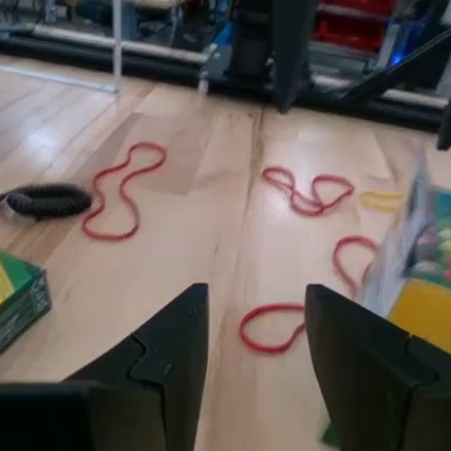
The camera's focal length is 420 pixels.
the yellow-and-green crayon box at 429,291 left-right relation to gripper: right
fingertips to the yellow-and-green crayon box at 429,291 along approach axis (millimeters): 11
